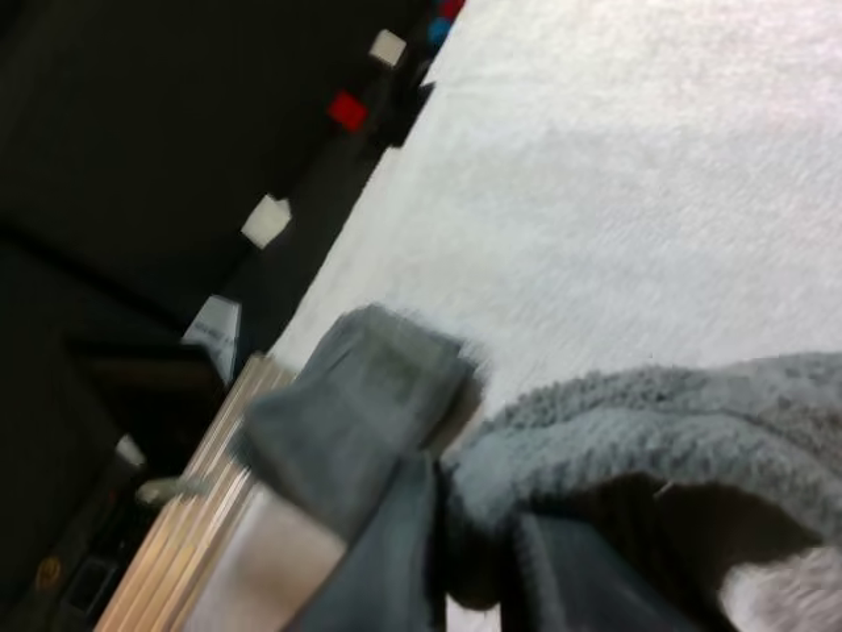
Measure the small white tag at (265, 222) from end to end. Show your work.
Physical size ~ 8.1 cm
Endpoints: (251, 240), (284, 199)
Size in the image = sqrt((284 - 251)**2 + (240 - 199)**2) = 53 px
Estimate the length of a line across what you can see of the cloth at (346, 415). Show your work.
Physical size ~ 14.0 cm
Endpoints: (282, 495), (419, 327)
Size in the image = sqrt((419 - 282)**2 + (495 - 327)**2) = 217 px
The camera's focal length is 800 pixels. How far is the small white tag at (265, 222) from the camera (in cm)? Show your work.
Distance = focal length * physical size / size in the image = 800 * 8.1 / 53 = 122.3 cm
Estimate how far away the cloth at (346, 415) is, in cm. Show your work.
Distance = focal length * physical size / size in the image = 800 * 14.0 / 217 = 51.6 cm
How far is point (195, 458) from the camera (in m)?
0.66
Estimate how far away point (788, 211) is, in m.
0.46
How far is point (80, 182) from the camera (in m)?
1.07
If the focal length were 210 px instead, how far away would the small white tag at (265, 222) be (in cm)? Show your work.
Distance = focal length * physical size / size in the image = 210 * 8.1 / 53 = 32.1 cm
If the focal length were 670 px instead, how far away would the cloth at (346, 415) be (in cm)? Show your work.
Distance = focal length * physical size / size in the image = 670 * 14.0 / 217 = 43.2 cm
